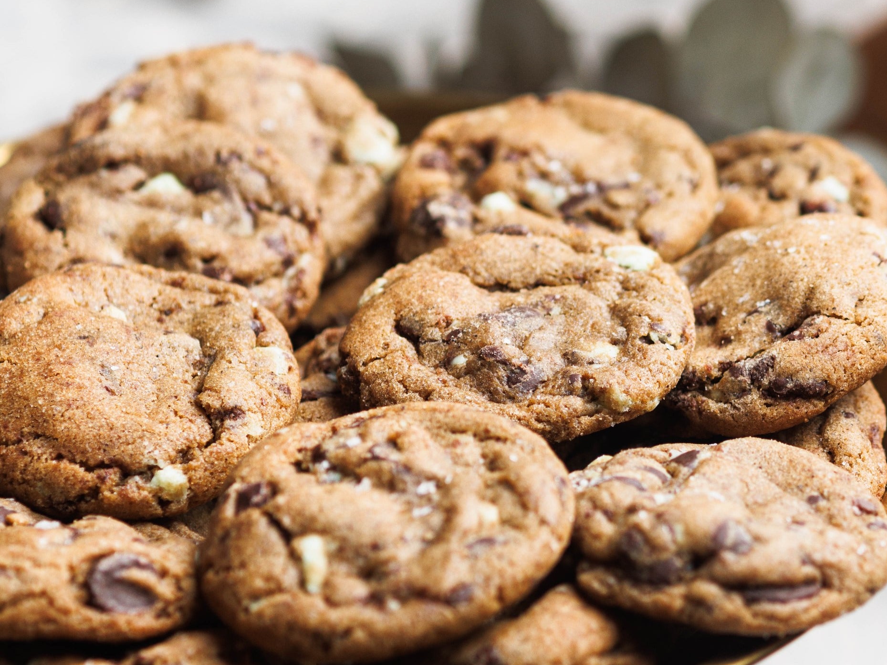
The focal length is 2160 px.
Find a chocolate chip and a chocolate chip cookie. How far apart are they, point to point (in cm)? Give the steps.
Chocolate chip: pixel (781, 593), depth ≈ 36.2 cm
Chocolate chip cookie: pixel (384, 534), depth ≈ 36.5 cm
Difference across the image ≈ 6.7 cm
Depth difference = 36.5 − 36.2 = 0.3 cm
Total distance = √(difference across the image² + depth difference²) = √(6.7² + 0.3²) = 6.7 cm
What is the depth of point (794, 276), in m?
0.408
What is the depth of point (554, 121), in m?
0.459
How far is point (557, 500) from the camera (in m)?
0.367
